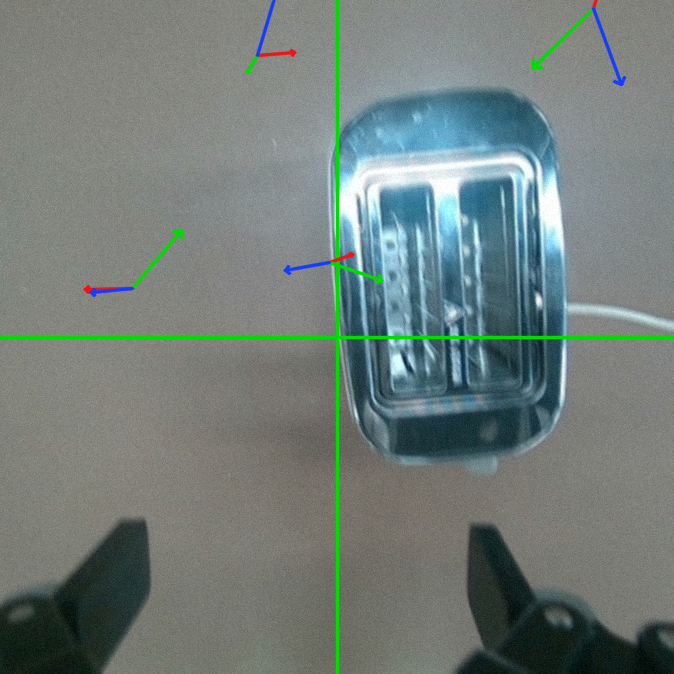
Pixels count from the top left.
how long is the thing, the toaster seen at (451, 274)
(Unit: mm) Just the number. 244
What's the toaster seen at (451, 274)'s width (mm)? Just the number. 154
